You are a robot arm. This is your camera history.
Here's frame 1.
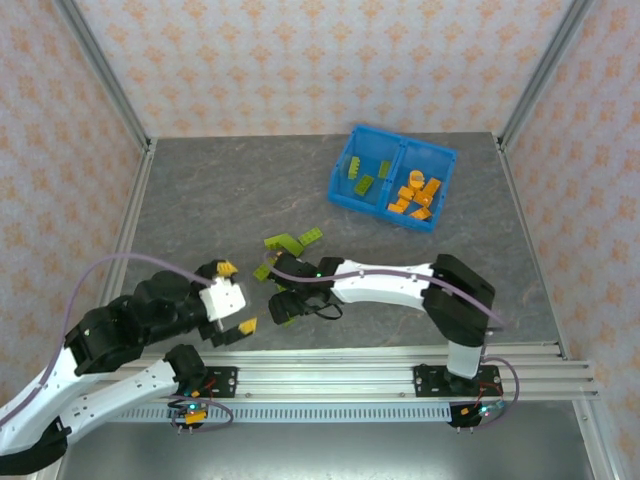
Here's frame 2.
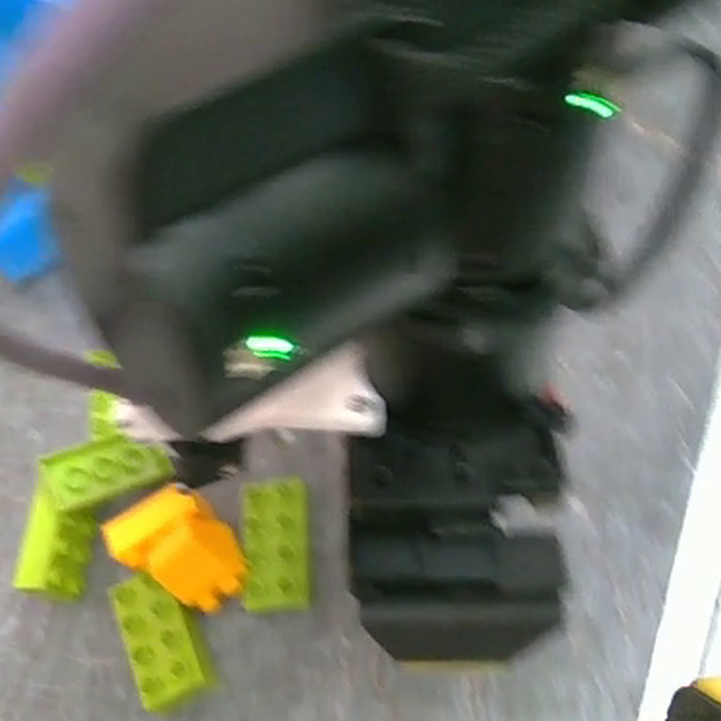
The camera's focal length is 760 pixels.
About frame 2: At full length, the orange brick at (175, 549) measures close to 65 millimeters.
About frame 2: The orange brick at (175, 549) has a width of 44 millimeters.
